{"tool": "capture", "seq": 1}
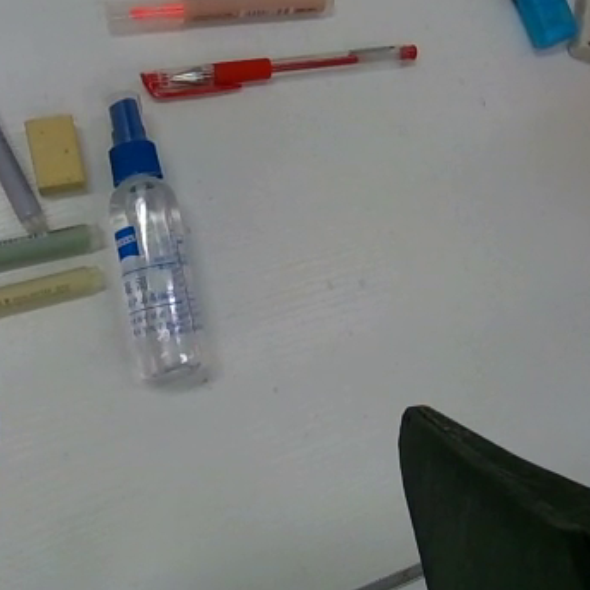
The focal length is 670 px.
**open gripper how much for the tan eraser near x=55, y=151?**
2.2 centimeters.

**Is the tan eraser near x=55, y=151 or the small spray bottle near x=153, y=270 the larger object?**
The small spray bottle.

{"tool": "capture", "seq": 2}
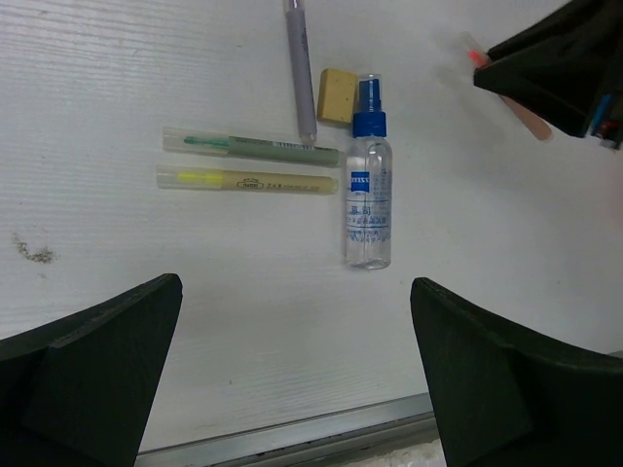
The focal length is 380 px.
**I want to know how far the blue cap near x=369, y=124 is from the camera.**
25.1 centimeters.

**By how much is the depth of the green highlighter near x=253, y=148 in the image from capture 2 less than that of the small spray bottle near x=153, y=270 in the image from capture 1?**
5.0 centimeters.

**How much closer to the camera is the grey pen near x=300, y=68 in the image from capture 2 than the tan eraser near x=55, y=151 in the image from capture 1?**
6.1 centimeters.

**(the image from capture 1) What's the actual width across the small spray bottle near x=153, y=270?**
3.4 centimeters.

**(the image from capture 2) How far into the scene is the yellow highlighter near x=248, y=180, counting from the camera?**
24.2 centimeters.

